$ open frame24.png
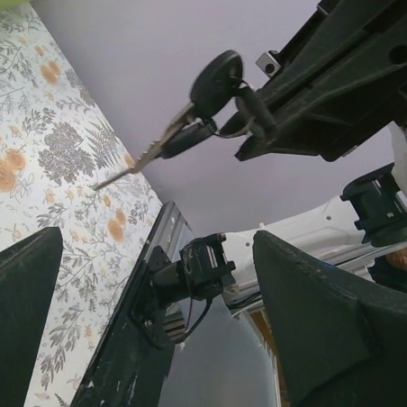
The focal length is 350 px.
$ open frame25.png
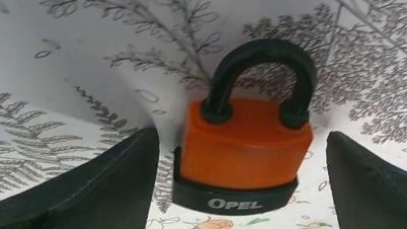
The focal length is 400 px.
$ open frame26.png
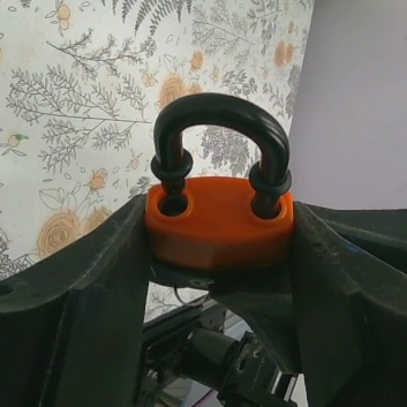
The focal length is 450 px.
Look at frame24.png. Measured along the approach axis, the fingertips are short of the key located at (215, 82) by 0.8 inches.
